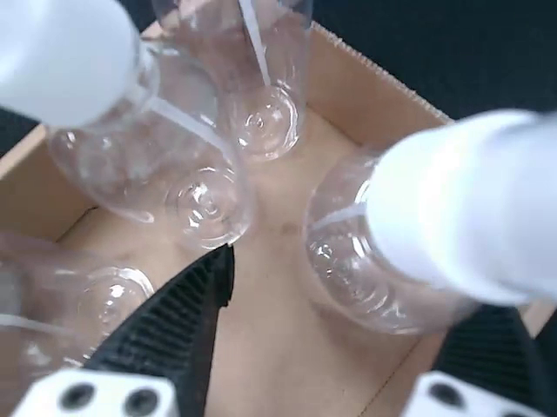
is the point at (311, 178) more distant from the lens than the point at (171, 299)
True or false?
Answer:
true
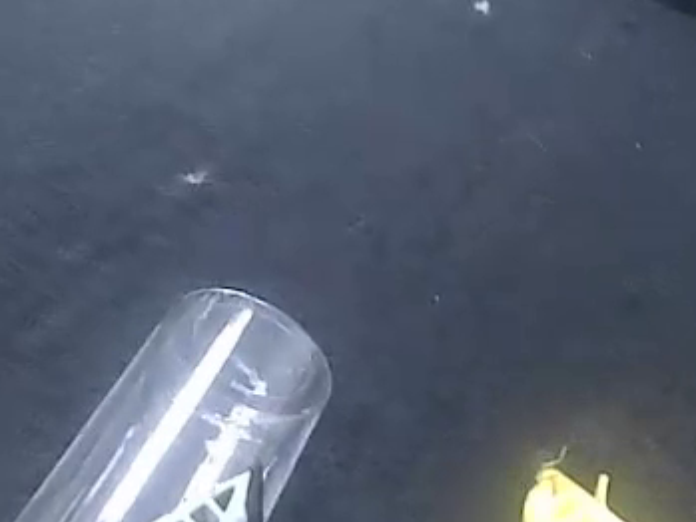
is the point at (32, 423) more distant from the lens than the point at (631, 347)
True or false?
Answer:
false
